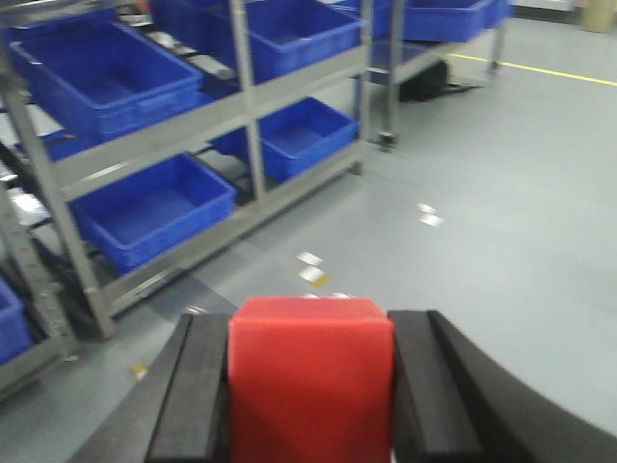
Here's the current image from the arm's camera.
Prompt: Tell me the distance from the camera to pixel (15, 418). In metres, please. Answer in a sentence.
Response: That's 1.3 m.

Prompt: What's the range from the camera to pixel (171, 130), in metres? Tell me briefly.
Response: Around 1.3 m.

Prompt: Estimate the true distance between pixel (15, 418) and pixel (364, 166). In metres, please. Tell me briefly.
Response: Approximately 1.6 m.

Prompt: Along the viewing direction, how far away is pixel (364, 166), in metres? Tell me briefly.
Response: 2.2 m, roughly.

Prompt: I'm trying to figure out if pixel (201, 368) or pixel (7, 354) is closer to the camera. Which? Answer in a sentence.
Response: Pixel (201, 368) is in front.

